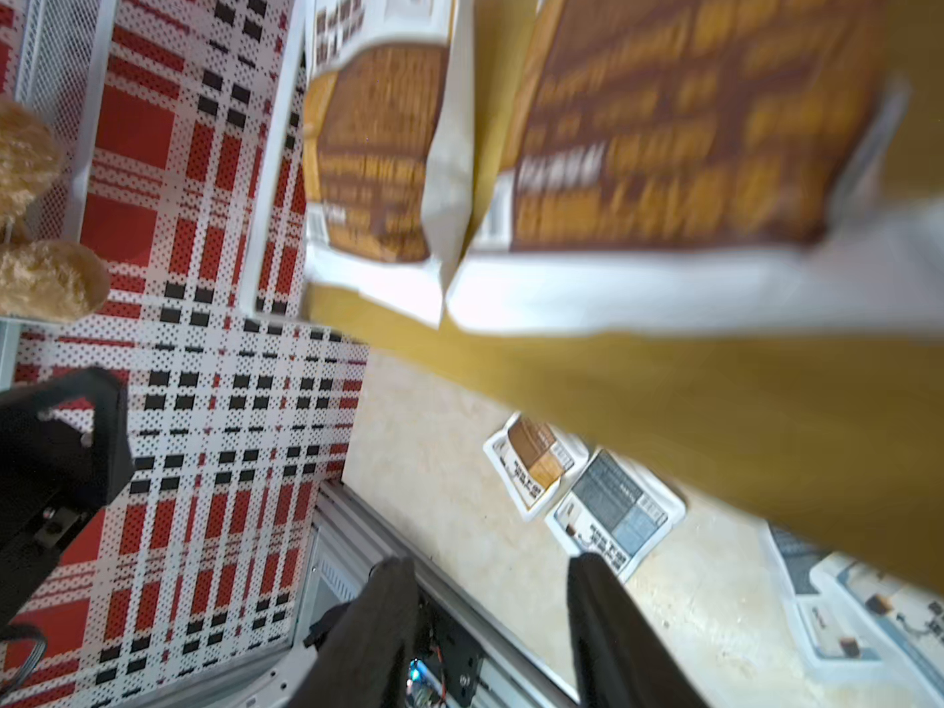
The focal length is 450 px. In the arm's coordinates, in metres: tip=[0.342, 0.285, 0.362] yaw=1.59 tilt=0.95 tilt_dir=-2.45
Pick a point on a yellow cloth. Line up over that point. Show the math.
Yellow cloth: at (936, 457)
Spot straight below the gripper: (524, 578)
Error right in the image ~ 0.074 m
Error up in the image ~ 0.027 m
Image right, in the arm's axes = (cos(yaw), sin(yaw)) = (cos(1.59), sin(1.59)) = (-0.019, 1.000)
Image up, in the arm's axes = (-sin(yaw), cos(yaw)) = (-1.000, -0.019)
Move = error right * image right + error up * image up = 0.074 * (-0.019, 1.000) + 0.027 * (-1.000, -0.019) = (-0.028, 0.073) m
Goal = tip + move = (0.342, 0.285) + (-0.028, 0.073) = (0.314, 0.358) m
Distance to move = sqrt((-0.028)**2 + 0.073**2) = 0.078 m
Lined up to begin with (within 0.02 m)? 0.078 >= 0.02, so no
